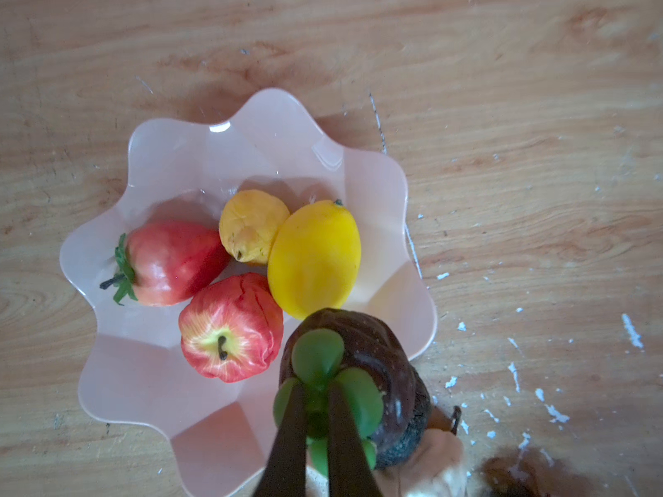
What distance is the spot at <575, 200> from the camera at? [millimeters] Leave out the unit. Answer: 256
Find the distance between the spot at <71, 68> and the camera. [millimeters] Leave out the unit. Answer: 254
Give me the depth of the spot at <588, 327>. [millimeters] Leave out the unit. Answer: 252
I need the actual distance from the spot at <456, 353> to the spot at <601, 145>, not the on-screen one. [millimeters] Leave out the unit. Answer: 213
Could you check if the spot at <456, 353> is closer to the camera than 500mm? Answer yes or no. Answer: yes
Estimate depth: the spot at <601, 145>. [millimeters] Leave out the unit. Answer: 259
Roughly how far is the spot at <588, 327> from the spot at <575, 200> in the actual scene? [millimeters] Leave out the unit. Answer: 102
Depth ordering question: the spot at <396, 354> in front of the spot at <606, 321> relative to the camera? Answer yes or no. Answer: yes
